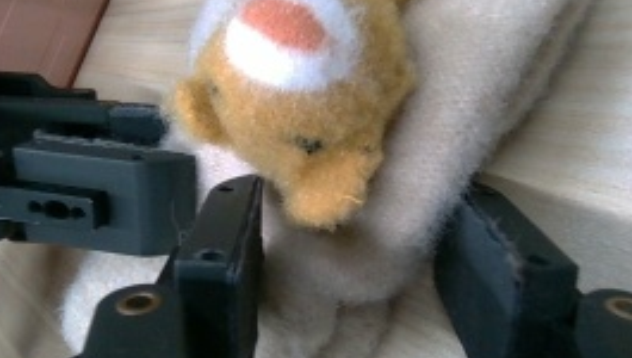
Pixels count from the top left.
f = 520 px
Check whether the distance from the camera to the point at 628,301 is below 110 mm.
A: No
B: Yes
B
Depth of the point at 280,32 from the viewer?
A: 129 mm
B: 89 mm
B
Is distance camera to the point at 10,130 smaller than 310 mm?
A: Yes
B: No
A
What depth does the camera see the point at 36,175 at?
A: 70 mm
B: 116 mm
B
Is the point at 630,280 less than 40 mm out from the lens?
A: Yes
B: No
B
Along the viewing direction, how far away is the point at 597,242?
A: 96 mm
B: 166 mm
A
